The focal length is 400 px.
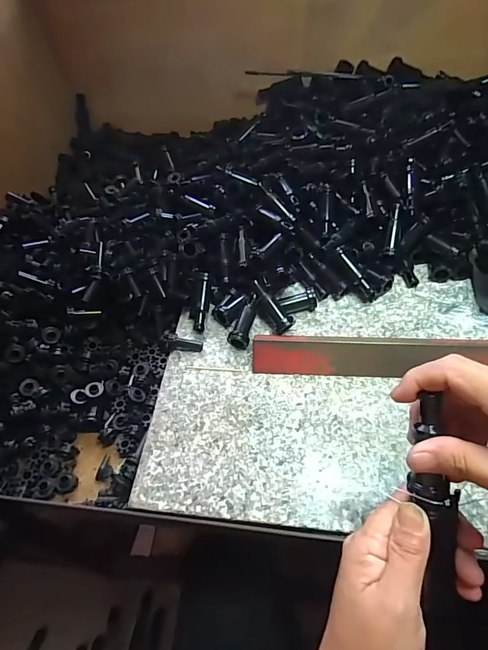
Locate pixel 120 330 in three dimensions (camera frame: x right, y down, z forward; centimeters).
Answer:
(-15.1, 0.6, 48.8)

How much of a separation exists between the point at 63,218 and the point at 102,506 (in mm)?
358

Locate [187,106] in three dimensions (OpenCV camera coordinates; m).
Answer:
(-0.096, -0.372, 0.681)

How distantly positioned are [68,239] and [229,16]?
1.310 ft

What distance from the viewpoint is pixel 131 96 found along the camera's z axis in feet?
2.240

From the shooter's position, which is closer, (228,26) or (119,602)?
(228,26)

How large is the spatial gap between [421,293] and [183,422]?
319 mm

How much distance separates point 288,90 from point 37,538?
1.117 meters

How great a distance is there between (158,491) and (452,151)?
544 mm

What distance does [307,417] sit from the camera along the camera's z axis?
0.393 meters

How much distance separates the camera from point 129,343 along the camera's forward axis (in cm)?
47.8

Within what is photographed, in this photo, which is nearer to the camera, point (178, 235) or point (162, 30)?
point (178, 235)

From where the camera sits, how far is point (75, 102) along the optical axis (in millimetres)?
677

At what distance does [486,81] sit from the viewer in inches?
22.85

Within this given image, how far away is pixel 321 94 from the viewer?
23.85 inches

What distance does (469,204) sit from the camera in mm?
516

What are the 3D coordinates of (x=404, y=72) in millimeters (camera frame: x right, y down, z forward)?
(231, -364, 577)

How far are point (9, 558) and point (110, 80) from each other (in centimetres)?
111.2

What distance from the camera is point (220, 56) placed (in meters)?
0.617

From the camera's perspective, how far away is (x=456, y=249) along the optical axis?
0.468 meters

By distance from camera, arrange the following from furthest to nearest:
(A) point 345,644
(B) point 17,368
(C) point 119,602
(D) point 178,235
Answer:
1. (C) point 119,602
2. (D) point 178,235
3. (B) point 17,368
4. (A) point 345,644

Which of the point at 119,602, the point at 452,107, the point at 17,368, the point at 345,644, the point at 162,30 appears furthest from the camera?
the point at 119,602

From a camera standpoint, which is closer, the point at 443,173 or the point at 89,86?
the point at 443,173
